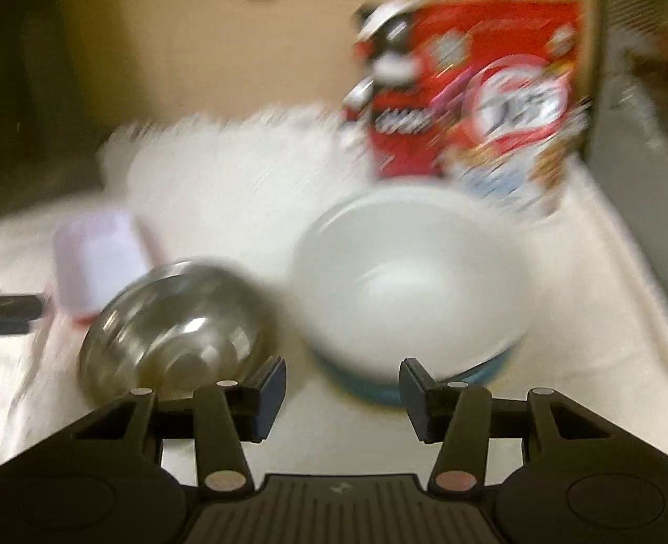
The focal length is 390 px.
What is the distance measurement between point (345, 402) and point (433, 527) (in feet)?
0.83

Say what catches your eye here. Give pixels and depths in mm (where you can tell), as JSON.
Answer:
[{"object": "white cloth", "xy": [598, 317], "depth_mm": 301}, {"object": "steel bowl", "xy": [173, 323], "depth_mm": 333}, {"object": "cereal box", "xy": [483, 92], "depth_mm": 340}, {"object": "blue bowl", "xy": [362, 383]}, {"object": "white bowl", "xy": [409, 276], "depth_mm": 279}]

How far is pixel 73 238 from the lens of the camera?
1.433ft

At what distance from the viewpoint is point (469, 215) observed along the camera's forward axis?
10.31 inches

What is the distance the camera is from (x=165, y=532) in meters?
0.04

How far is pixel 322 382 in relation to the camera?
30.6cm

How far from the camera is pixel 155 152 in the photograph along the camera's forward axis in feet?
1.65

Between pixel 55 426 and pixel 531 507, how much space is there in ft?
1.35

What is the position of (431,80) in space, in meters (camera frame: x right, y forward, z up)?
(0.090, 0.330, 0.180)

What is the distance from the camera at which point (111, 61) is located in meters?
0.46

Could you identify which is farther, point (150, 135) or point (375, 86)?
point (150, 135)

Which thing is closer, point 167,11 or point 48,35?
point 48,35

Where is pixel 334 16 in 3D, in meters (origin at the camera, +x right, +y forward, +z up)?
(-0.001, 0.414, 0.318)

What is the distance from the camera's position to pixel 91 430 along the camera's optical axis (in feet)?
0.22

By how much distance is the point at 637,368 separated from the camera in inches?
9.94

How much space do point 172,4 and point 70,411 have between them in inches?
19.82

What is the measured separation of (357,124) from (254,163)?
6.06 inches

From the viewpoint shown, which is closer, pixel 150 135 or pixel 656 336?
pixel 656 336
